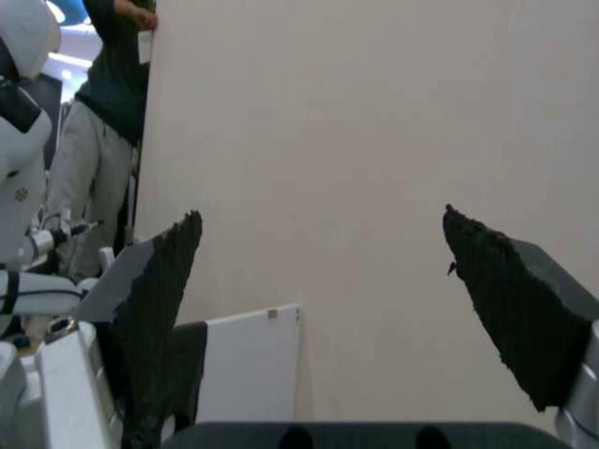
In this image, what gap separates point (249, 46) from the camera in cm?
129.9

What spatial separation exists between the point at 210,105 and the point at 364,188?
842mm

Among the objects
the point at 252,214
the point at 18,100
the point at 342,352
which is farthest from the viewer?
the point at 252,214

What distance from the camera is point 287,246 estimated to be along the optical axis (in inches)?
44.65

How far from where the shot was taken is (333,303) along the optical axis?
1018mm

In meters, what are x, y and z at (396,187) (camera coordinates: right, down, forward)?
(0.294, -0.089, 0.917)

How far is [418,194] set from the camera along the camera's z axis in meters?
0.880

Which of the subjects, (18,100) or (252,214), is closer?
(18,100)

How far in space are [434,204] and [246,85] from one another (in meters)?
0.856

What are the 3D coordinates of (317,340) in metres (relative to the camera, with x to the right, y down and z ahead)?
(0.061, 0.297, 1.047)

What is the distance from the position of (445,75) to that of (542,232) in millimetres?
396

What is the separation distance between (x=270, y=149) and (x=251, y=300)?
0.462m

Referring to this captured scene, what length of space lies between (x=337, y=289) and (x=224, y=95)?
846 millimetres

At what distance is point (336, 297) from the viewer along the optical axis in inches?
39.85

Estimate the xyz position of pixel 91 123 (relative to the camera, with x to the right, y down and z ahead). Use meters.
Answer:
(-1.110, -0.414, 1.603)

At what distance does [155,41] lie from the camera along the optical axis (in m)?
1.734

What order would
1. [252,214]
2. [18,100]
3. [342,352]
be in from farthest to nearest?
[252,214] > [342,352] > [18,100]

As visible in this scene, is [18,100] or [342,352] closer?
[18,100]

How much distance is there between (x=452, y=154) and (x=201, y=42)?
48.63 inches

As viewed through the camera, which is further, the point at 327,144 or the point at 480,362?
the point at 327,144

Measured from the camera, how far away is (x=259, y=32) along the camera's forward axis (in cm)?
126.7

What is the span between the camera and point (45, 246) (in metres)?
1.002

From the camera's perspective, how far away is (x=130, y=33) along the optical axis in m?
1.749
